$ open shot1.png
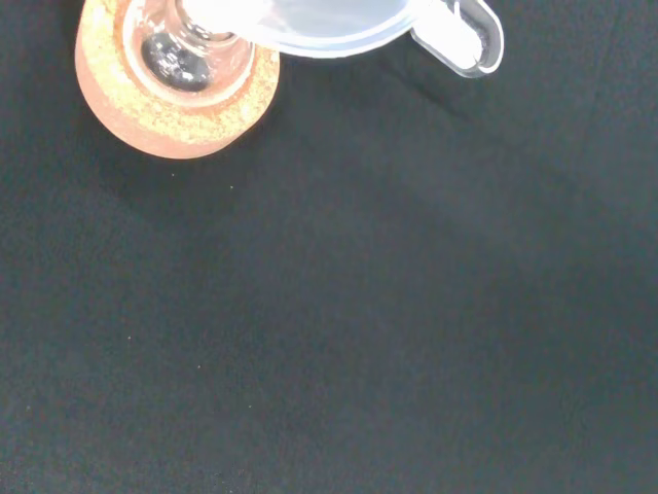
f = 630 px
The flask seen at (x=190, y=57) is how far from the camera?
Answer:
Estimated at 9.7 inches.
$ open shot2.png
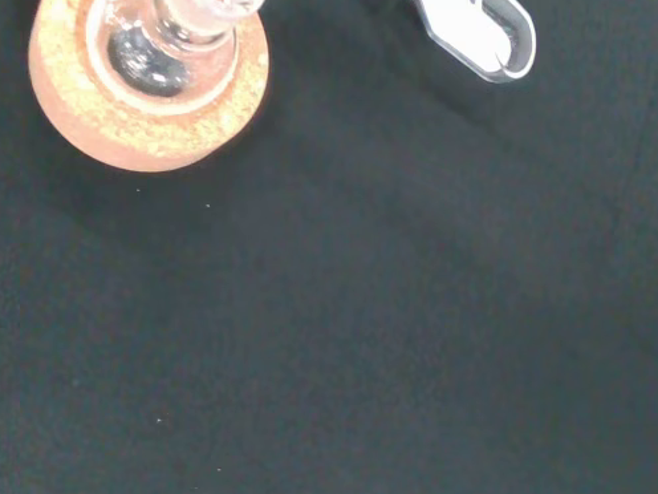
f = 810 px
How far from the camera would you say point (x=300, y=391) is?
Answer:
Maybe 12.7 inches.
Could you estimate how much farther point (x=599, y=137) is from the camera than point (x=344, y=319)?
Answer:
The gap is 2.8 inches.
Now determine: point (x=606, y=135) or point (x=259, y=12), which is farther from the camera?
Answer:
Point (x=606, y=135) is the farther one.
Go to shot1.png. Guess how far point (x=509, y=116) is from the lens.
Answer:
About 14.3 inches.
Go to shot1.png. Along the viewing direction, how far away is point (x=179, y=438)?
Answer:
10.5 inches or so.
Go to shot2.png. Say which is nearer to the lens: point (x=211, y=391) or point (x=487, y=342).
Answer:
The nearer one is point (x=211, y=391).
